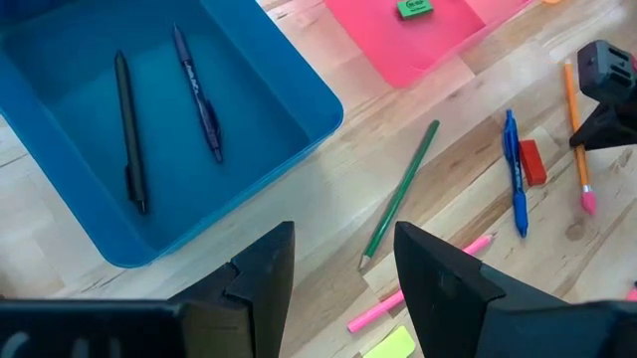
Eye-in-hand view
**Suppose someone rolled the blue pen at [518, 195] directly at the green pencil at [399, 194]. Would it head toward the left or right of the photo?**
left

**If you cropped inward from the right edge of this photo, which would be cut off first, the blue pen at [518, 195] or the green pencil at [399, 194]?**
the blue pen

